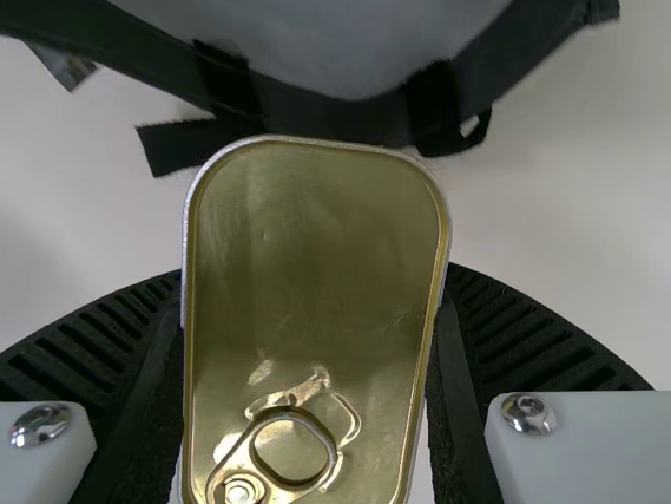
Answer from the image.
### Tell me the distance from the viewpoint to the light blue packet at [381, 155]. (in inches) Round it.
no light blue packet in this image

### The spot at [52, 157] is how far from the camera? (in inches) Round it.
10 in

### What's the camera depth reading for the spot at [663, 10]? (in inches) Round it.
10 in

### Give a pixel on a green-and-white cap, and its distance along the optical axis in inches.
no green-and-white cap in this image

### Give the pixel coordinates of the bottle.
not in frame

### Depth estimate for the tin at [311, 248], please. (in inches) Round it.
4 in

